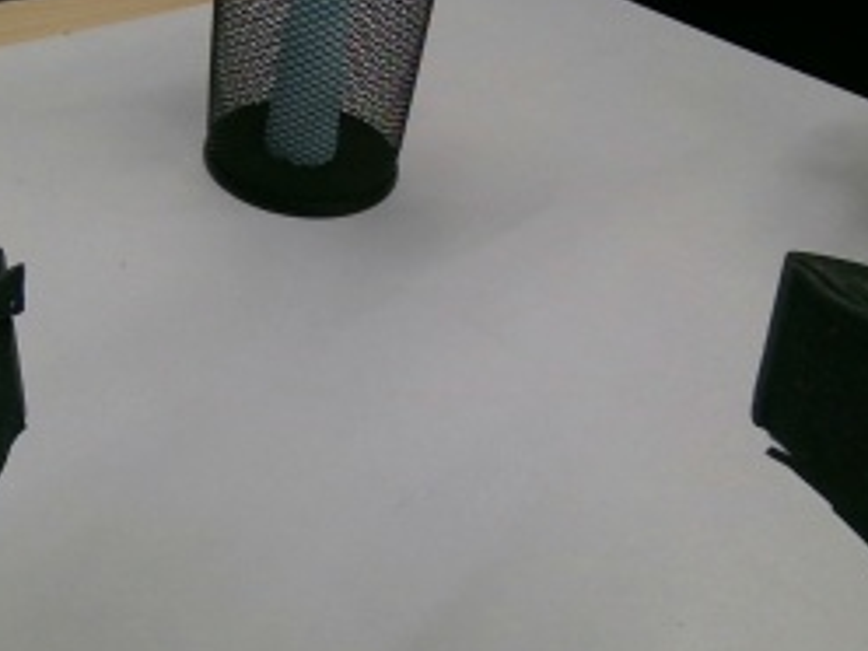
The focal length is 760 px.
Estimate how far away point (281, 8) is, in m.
0.25
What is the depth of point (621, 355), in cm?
26.6
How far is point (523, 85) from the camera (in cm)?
42.3
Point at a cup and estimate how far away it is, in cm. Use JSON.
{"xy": [320, 22], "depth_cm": 24.9}
